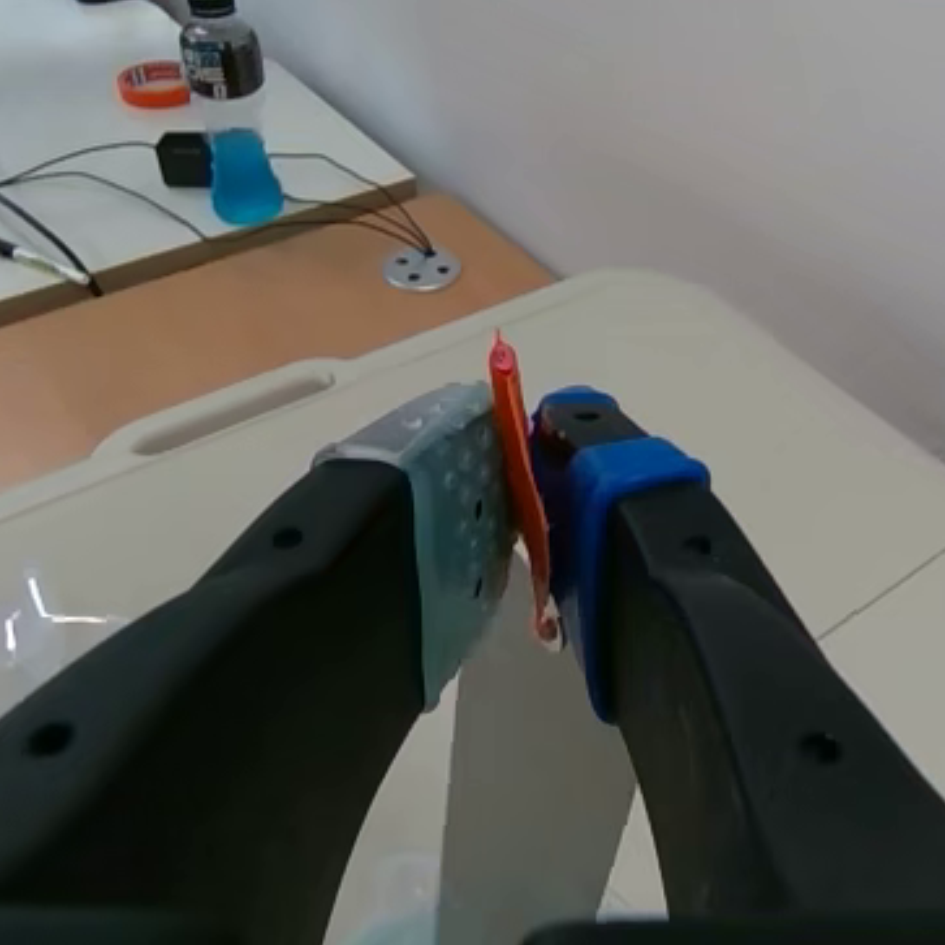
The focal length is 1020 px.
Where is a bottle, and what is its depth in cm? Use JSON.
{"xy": [222, 45], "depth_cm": 89.8}
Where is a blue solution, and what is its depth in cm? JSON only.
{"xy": [246, 180], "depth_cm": 100.3}
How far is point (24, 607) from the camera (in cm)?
40.9
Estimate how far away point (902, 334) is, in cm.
68.3
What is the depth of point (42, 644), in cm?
39.5
